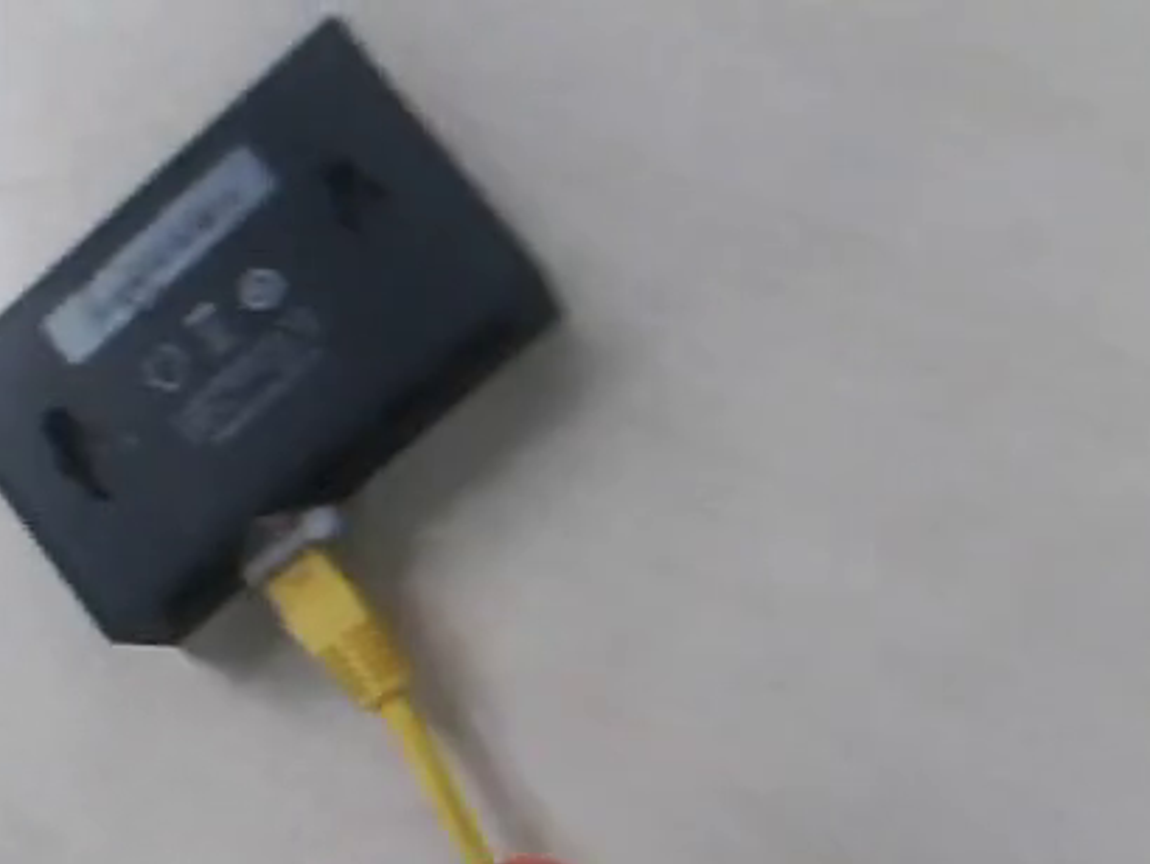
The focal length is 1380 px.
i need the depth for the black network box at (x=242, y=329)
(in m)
0.20 meters
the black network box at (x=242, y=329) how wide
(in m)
0.05 meters
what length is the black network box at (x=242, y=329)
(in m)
0.08 meters
